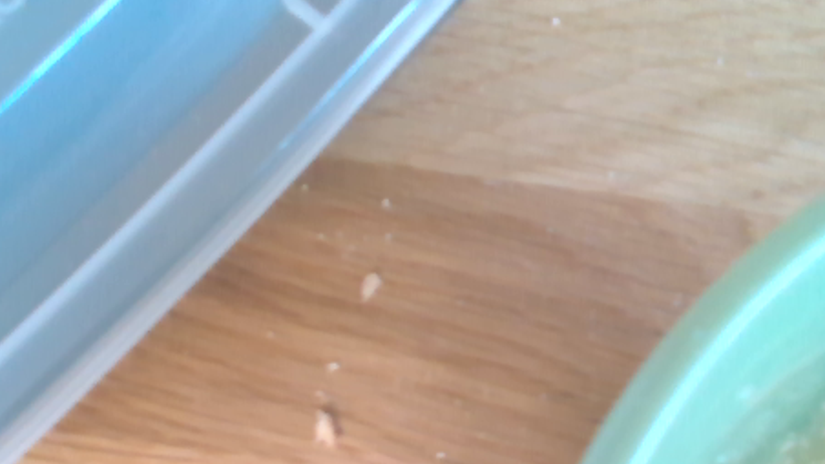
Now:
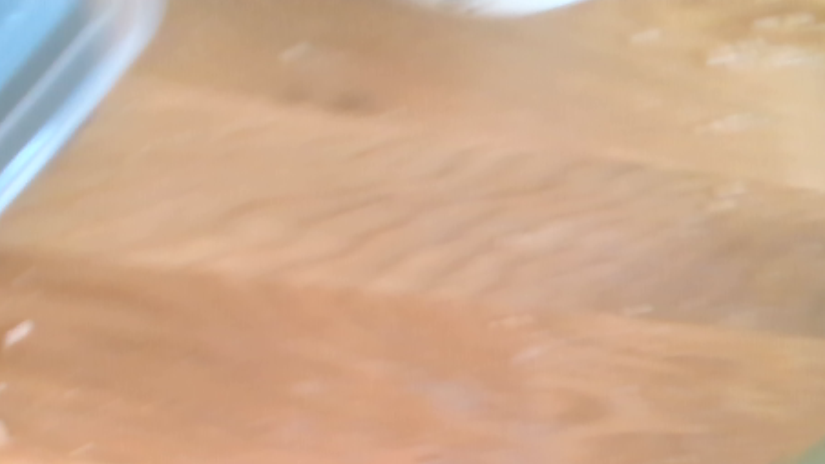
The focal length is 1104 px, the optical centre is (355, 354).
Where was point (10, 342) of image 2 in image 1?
[360, 296]
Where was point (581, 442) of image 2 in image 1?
out of view
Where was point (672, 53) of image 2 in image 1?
out of view
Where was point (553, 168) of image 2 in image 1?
out of view
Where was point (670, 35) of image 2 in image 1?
out of view
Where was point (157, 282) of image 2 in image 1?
[570, 215]
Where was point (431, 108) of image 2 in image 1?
out of view
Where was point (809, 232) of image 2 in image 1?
out of view
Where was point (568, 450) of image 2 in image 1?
out of view
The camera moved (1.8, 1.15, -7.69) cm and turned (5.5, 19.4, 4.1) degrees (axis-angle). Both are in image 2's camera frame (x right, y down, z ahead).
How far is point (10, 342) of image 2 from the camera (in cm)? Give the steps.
In image 1: (360, 296)
Lens distortion: small
With the camera's turn undone = (360, 296) rotated by (-5.5, -19.4, -4.1) degrees = (-29, 417)
Parallax in y = 417 - 342 = 75 px
Pixels from centre = 417 - 354 = 63 px
Depth = (focal length * move down - pixels from centre * move ahead) / parallax = (1104 * 1.15 - 63 * (-7.69)) / 75 = (1269.6 - (-484.47)) / 75 = 1754.07 / 75 = 23.4 cm
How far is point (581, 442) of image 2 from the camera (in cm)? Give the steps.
In image 1: out of view, so can't triangulate
Depth by eye: about 27.5 cm
